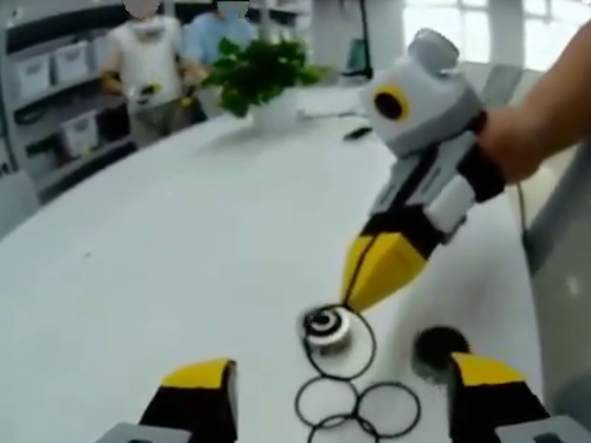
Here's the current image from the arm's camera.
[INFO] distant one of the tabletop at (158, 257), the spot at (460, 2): The spot at (460, 2).
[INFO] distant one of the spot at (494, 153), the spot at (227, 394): The spot at (494, 153).
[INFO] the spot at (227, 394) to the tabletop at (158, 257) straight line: 32.7 cm.
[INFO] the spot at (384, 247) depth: 15.7 cm.
